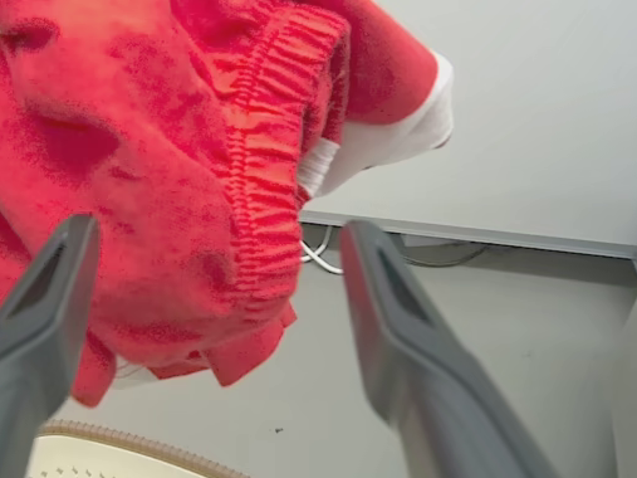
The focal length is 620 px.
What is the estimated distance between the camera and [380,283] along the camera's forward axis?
0.091 metres

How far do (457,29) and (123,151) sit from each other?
2.059 ft

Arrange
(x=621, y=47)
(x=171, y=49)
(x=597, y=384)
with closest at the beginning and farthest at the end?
(x=171, y=49) → (x=621, y=47) → (x=597, y=384)

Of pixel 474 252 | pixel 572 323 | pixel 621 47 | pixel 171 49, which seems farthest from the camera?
pixel 474 252

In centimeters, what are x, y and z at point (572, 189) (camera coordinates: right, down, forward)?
(29.4, -6.0, 76.8)

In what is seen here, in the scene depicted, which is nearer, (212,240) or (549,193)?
(212,240)

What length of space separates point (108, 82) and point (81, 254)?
1.44 inches

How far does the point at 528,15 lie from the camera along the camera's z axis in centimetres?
65.5

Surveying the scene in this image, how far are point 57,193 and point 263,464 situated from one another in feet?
1.868

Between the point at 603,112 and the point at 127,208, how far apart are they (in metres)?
0.695

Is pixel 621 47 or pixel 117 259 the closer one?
pixel 117 259

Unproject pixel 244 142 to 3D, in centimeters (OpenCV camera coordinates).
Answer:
(-1.6, -2.0, 12.6)

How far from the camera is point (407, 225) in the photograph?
2.756 ft

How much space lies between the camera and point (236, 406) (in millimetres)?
687

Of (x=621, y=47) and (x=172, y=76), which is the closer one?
(x=172, y=76)

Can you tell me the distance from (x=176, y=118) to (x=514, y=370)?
0.698 metres

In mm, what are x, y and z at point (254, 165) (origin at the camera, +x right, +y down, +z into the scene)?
(-14, -15, 127)

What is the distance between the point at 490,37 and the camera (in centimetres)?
67.3

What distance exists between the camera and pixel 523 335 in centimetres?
79.0

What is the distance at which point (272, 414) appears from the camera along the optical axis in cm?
68.1

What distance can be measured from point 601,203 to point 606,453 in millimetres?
282

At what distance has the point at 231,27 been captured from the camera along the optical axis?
0.128 m

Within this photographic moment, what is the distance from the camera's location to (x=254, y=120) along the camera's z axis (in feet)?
0.420
